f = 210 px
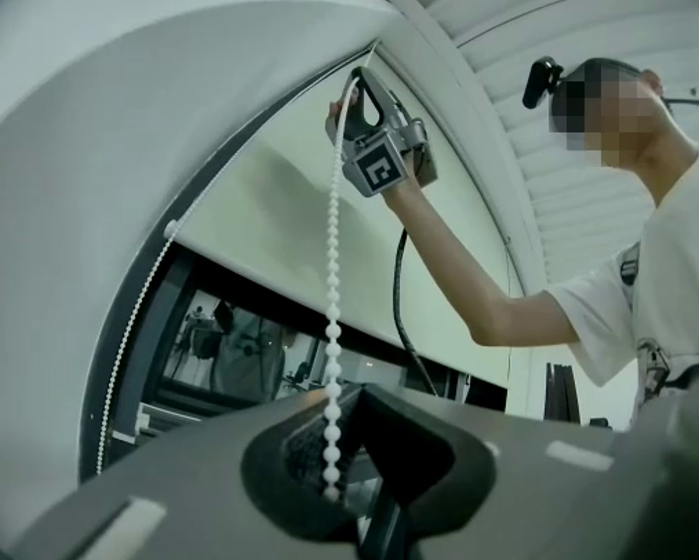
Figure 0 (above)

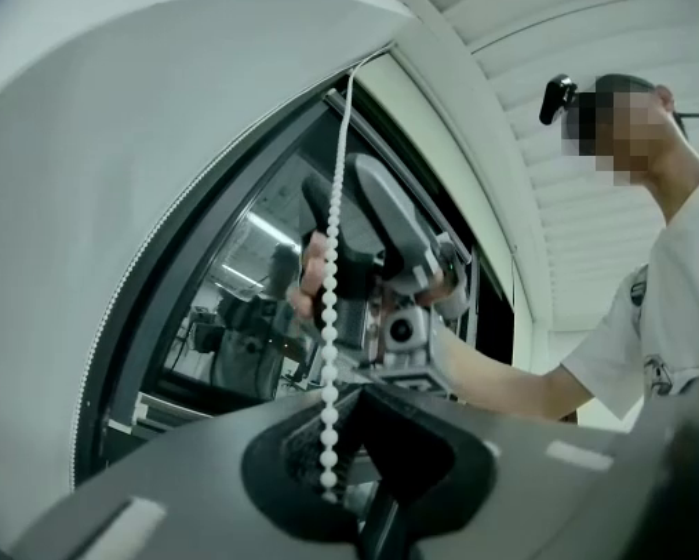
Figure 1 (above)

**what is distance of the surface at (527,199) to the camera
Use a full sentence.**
Measured from the camera, the surface at (527,199) is 112.6cm away.

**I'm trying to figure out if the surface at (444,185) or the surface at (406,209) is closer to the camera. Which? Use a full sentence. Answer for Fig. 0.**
Of the surface at (444,185) and the surface at (406,209), the one in front from the camera's view is the surface at (406,209).

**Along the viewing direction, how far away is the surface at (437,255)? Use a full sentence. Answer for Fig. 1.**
The surface at (437,255) sits 15.8cm from the camera.

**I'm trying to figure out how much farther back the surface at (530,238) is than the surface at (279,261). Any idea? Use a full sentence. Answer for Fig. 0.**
The offset in depth of the surface at (530,238) relative to the surface at (279,261) is 112.7cm.

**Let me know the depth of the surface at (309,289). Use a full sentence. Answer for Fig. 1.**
The range from the camera to the surface at (309,289) is 13.8cm.

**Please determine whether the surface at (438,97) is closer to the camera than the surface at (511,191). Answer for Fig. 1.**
Yes

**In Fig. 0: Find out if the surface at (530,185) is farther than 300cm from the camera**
No

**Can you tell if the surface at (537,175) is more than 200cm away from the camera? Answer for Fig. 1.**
No

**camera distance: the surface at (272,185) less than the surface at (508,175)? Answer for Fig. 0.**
Yes

